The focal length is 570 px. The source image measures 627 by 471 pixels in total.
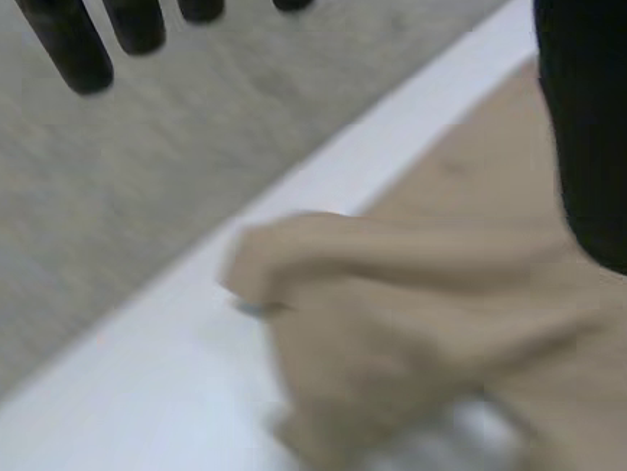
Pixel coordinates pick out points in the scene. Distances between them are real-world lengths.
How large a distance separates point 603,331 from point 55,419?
1.575ft

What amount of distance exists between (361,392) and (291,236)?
13.4 centimetres

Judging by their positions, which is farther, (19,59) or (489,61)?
(489,61)

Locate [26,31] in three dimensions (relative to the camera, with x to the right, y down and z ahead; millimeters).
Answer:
(-294, -210, 560)

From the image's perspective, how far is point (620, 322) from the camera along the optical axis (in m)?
0.28

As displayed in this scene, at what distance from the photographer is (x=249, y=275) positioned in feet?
1.46

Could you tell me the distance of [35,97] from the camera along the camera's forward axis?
0.58 meters

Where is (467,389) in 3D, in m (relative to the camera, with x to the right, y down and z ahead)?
(0.078, 0.078, 0.295)

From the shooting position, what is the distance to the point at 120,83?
24.02 inches

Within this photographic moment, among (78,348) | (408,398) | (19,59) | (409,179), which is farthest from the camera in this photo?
(78,348)

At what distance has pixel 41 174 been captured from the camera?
1.979 feet

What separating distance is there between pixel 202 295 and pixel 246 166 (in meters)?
0.19

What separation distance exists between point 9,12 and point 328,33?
356mm

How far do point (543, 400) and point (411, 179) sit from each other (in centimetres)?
25.2

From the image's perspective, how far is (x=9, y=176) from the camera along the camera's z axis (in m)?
0.59

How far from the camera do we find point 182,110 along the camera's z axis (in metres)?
0.65

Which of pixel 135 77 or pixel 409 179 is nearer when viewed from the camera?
pixel 409 179

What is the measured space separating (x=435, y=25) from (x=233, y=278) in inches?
18.78

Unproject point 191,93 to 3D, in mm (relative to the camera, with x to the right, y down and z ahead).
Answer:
(-141, -165, 643)

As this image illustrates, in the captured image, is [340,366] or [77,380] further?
[77,380]

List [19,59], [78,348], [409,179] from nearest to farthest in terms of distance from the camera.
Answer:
[409,179] < [19,59] < [78,348]

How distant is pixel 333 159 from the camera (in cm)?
68.0

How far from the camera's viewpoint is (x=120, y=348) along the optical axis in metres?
0.58
